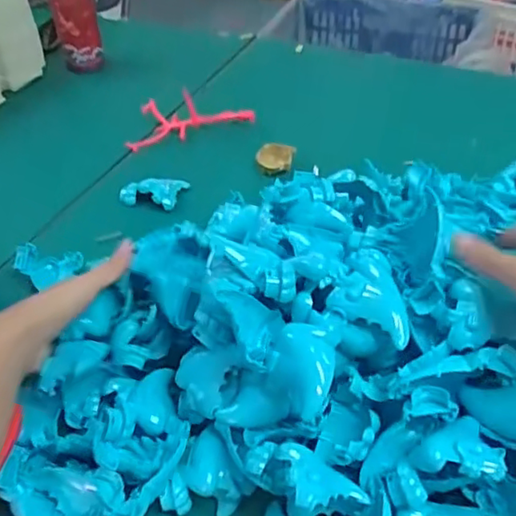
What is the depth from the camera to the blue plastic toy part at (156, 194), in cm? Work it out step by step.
Edges: (118, 197), (190, 186)
Real size across the line of sight ≈ 8.3 cm
Size in the image = √((190 - 118)² + (197 - 186)²) = 73 px
Focal length ≈ 610 px
Depth = focal length · real size / size in the image = 610 · 8.3 / 73 = 69.4 cm
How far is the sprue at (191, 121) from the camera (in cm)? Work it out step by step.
Edges: (125, 144), (253, 111)
Real size across the line of sight ≈ 17.8 cm
Size in the image = √((253 - 125)² + (144 - 111)²) = 132 px
Depth = focal length · real size / size in the image = 610 · 17.8 / 132 = 82.3 cm
